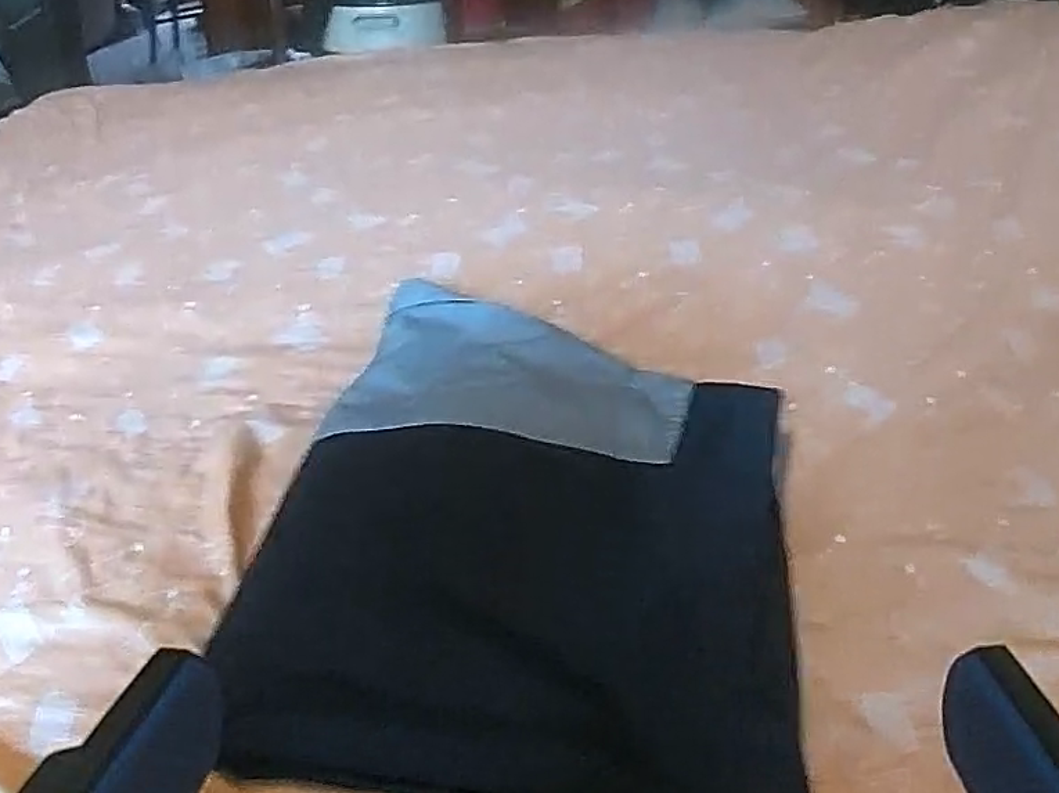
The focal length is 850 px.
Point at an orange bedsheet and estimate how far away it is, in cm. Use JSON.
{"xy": [1005, 407], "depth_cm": 50.9}
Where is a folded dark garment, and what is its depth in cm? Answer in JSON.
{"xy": [521, 615], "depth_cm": 35.8}
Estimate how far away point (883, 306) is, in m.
0.60
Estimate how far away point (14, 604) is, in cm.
37.8
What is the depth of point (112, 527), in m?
0.43
